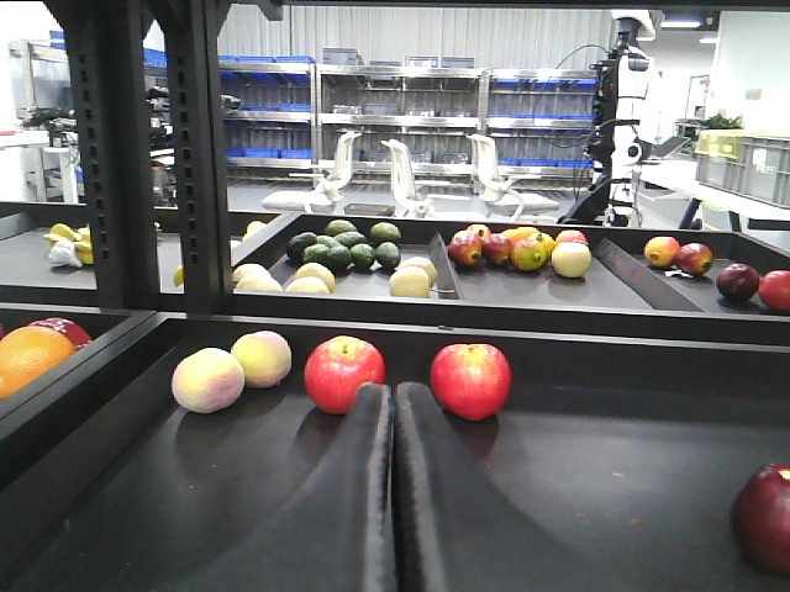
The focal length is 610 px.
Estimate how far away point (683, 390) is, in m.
0.818
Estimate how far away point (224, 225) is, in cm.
90.9
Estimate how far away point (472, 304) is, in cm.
93.0
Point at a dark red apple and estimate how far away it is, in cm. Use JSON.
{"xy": [738, 278], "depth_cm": 118.0}
